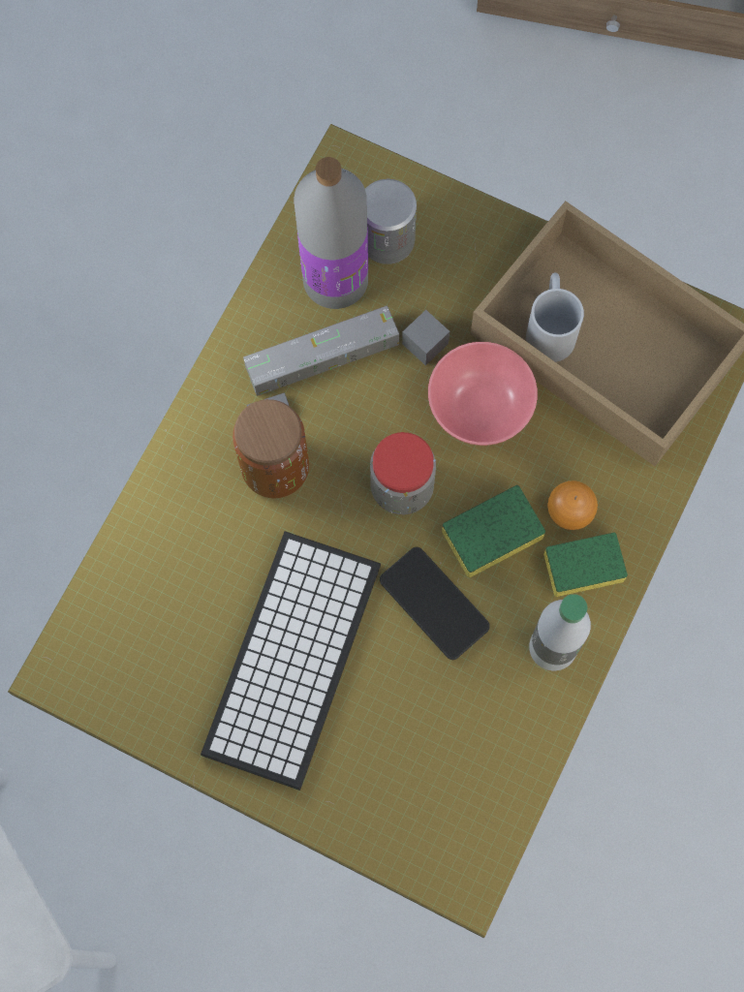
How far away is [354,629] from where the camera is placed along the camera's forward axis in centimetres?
203.7

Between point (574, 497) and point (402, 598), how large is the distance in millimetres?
251

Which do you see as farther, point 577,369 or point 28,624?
point 28,624

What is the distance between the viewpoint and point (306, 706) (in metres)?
2.010

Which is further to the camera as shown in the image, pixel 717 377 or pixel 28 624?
pixel 28 624

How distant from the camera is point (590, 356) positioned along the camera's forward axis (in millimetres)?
2151

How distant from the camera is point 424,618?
204.6cm

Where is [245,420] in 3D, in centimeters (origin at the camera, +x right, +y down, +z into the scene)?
(-15.3, -9.1, 197.5)

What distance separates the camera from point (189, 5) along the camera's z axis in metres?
3.395

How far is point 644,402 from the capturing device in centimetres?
213.2

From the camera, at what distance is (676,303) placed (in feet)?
7.031

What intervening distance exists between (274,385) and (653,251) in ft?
4.411

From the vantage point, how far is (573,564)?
2.042 metres

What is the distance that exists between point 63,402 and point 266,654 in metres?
1.273

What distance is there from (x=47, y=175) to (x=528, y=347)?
1.548m

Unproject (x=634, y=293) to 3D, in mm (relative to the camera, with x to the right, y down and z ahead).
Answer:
(350, -271, 2176)

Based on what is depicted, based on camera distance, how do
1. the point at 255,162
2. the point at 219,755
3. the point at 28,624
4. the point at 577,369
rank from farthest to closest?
the point at 255,162
the point at 28,624
the point at 577,369
the point at 219,755
